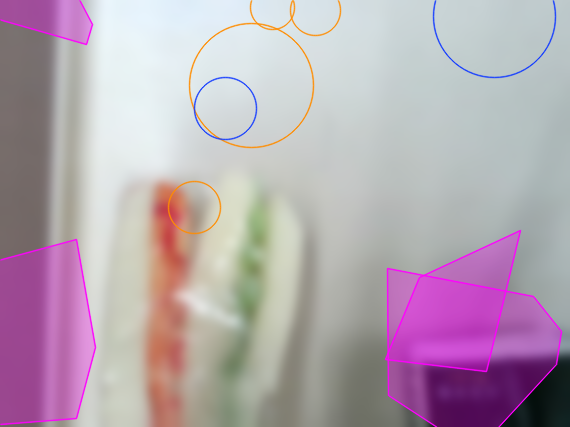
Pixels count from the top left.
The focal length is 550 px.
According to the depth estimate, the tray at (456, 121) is 190mm from the camera.
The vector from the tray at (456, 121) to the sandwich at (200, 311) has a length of 112mm.
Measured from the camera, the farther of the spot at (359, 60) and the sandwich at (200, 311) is the spot at (359, 60).
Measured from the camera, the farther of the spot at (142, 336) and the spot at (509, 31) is the spot at (509, 31).
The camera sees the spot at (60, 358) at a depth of 195mm.
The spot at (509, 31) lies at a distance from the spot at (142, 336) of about 152mm.
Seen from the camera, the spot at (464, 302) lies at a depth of 195mm.
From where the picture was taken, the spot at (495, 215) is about 193mm away.
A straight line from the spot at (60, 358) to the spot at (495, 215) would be 165mm long.
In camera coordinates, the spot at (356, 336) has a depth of 196mm.
